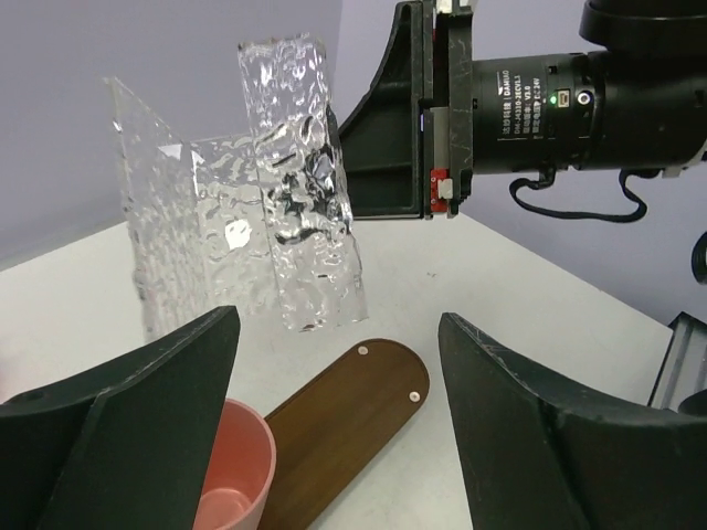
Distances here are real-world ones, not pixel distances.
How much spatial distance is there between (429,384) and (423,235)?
0.30m

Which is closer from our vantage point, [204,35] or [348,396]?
[348,396]

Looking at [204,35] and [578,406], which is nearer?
[578,406]

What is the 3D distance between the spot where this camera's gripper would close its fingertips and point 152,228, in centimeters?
7.8

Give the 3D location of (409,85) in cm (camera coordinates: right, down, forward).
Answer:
(2.8, -8.9, 20.8)

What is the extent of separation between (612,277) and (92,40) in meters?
0.81

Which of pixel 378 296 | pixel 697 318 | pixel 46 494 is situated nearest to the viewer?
pixel 46 494

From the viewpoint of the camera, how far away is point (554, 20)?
1.960ft

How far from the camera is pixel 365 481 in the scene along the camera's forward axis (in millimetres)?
419

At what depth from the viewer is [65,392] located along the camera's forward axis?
0.08 m

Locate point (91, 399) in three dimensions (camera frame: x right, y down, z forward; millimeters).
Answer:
(-44, 22, 72)

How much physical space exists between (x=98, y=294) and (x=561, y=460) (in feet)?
1.94

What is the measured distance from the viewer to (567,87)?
193 millimetres

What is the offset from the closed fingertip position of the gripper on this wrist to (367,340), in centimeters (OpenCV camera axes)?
(2.4, 6.6, 36.1)

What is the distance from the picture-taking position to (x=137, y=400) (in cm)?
8.3

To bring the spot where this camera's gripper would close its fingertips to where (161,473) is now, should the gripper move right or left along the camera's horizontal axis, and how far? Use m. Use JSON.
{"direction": "left", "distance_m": 0.036}

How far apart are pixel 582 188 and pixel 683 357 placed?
0.28 meters

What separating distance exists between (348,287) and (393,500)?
33.7 centimetres

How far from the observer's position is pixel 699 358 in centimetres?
60.1

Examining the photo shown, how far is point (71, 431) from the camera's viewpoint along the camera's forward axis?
0.06 metres

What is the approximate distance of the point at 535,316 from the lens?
61.6 centimetres

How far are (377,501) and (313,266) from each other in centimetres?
34.1

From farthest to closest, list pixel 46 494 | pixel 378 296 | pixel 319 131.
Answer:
1. pixel 378 296
2. pixel 319 131
3. pixel 46 494

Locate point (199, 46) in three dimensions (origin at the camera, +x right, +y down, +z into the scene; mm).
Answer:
(-221, -324, 625)

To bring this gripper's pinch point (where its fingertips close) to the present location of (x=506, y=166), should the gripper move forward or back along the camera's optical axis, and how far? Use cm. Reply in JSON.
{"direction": "forward", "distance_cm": 6.5}

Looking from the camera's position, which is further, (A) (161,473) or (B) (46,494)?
(A) (161,473)

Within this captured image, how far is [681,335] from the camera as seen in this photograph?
62.9 cm
